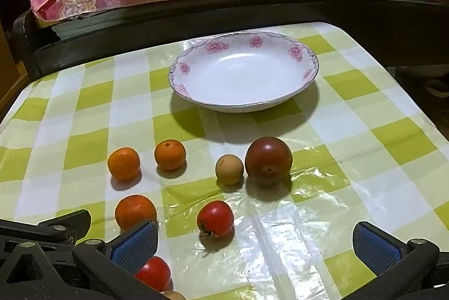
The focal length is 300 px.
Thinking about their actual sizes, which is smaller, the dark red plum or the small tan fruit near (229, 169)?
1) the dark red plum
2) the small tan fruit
2
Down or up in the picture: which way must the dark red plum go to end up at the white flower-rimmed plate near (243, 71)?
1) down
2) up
2
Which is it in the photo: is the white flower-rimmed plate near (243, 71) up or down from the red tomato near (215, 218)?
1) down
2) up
2
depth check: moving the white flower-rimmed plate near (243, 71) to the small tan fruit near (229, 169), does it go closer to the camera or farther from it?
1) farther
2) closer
2
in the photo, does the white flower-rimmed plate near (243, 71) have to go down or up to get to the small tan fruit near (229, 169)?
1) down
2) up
1
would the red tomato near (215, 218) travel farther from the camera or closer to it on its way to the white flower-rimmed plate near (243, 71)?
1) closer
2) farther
2
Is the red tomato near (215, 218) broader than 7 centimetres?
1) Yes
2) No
2
